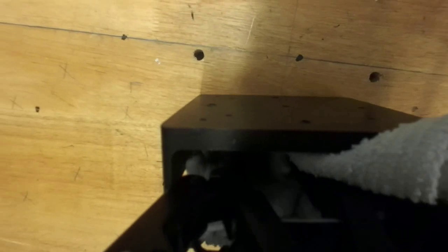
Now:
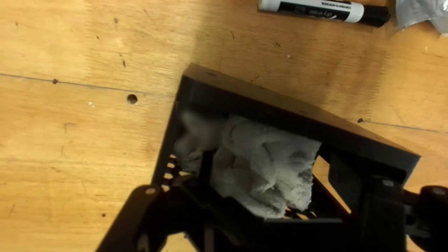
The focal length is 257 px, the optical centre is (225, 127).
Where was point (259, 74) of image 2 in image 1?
[340, 22]
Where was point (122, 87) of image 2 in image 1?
[189, 41]
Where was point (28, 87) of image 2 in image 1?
[99, 44]
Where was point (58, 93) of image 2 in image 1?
[127, 49]
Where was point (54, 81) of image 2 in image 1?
[123, 37]
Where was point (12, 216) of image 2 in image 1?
[77, 181]
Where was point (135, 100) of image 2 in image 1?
[201, 56]
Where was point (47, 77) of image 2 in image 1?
[117, 32]
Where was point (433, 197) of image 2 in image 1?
on the gripper
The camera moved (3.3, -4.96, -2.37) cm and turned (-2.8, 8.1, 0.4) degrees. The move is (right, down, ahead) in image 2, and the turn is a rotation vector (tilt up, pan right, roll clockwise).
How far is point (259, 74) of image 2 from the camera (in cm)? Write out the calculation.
Same point in image 1: (340, 22)
Lens distortion: small
Corrected for the turn = (340, 22) rotated by (2.8, -8.1, -0.4) degrees = (300, 12)
Parallax in y = 12 - 74 = -62 px
Pixels from centre = 12 - 127 = -115 px
Depth = (focal length × move down - pixels from centre × move ahead) / parallax = (257 × (-4.96) - (-115) × (-2.37)) / (-62) = (-1274.72 - 272.55) / (-62) = -1547.27 / (-62) = 25.0 cm
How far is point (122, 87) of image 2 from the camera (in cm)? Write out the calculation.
Same point in image 1: (189, 41)
Lens distortion: small
Corrected for the turn = (189, 41) rotated by (2.8, -8.1, -0.4) degrees = (149, 24)
Parallax in y = 24 - 87 = -63 px
Pixels from centre = 24 - 127 = -103 px
Depth = (focal length × move down - pixels from centre × move ahead) / parallax = (257 × (-4.96) - (-103) × (-2.37)) / (-63) = (-1274.72 - 244.11) / (-63) = -1518.83 / (-63) = 24.1 cm
